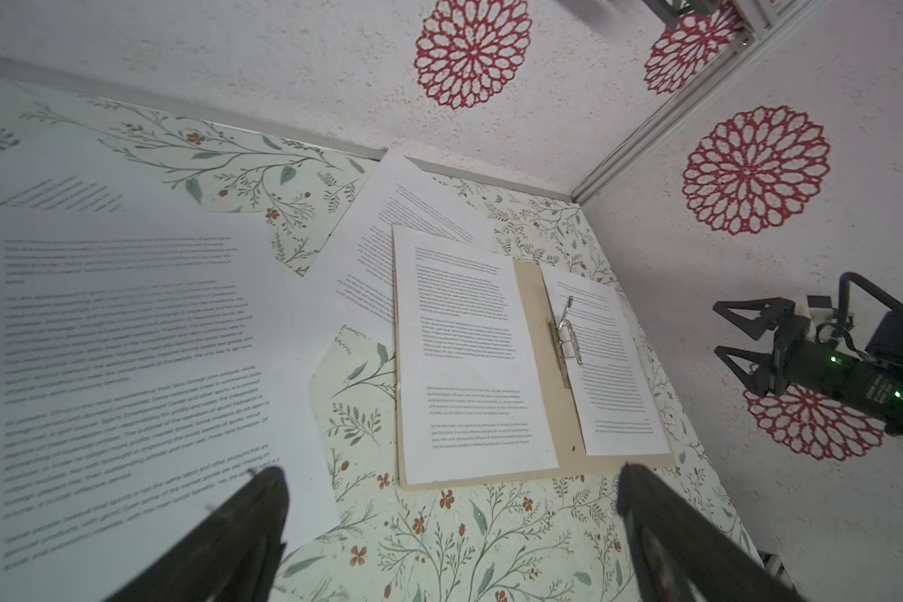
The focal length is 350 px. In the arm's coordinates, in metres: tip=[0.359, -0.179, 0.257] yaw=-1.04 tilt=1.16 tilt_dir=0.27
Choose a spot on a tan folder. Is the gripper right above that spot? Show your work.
Tan folder: at (578, 463)
Where the gripper would land: (285, 534)
Error right in the image ≈ 0.336 m
Error up in the image ≈ 0.074 m
Image right, in the arm's axes = (cos(yaw), sin(yaw)) = (cos(-1.04), sin(-1.04)) = (0.506, -0.862)
Image up, in the arm's axes = (-sin(yaw), cos(yaw)) = (0.862, 0.506)
Move = error right × image right + error up × image up = 0.336 × (0.506, -0.862) + 0.074 × (0.862, 0.506) = (0.234, -0.252) m
Goal = tip + move = (0.359, -0.179) + (0.234, -0.252) = (0.593, -0.431) m
Length of the move = √(0.234² + (-0.252)²) = 0.344 m
Lined up (within 0.02 m)? 0.344 ≥ 0.02, so no
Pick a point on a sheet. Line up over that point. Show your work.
Sheet: at (473, 403)
Where the gripper would land: (285, 534)
Error right in the image ≈ 0.174 m
Error up in the image ≈ 0.121 m
Image right, in the arm's axes = (cos(yaw), sin(yaw)) = (cos(-1.04), sin(-1.04)) = (0.506, -0.862)
Image up, in the arm's axes = (-sin(yaw), cos(yaw)) = (0.862, 0.506)
Move = error right × image right + error up × image up = 0.174 × (0.506, -0.862) + 0.121 × (0.862, 0.506) = (0.192, -0.089) m
Goal = tip + move = (0.359, -0.179) + (0.192, -0.089) = (0.551, -0.268) m
Length of the move = √(0.192² + (-0.089)²) = 0.212 m
Lined up already (within 0.02 m)? 0.212 ≥ 0.02, so no
